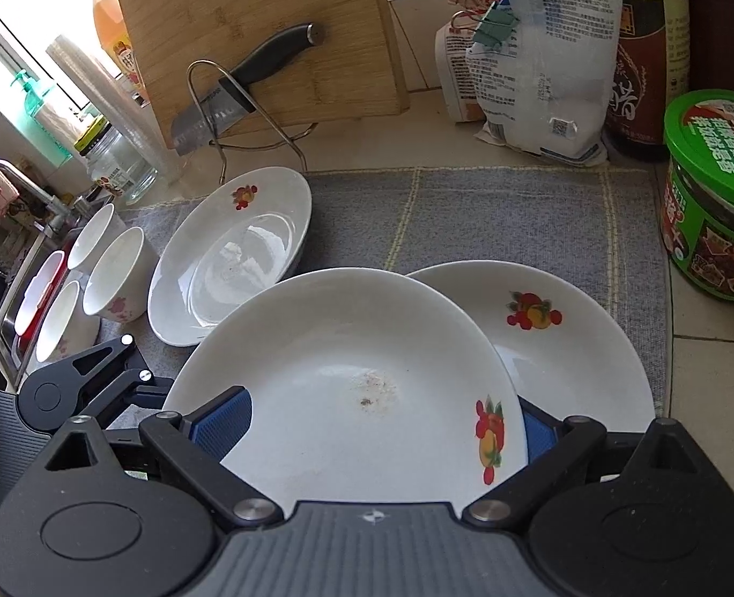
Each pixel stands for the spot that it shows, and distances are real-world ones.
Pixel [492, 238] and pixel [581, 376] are 107 millimeters apart.
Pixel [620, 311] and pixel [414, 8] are 304 millimeters apart.
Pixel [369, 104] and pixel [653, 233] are 220 millimeters apart.
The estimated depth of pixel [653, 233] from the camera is 195 millimeters.
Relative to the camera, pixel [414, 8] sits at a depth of 290 millimeters.
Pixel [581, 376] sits 172 millimeters from the camera.
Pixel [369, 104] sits 281 millimeters from the camera.
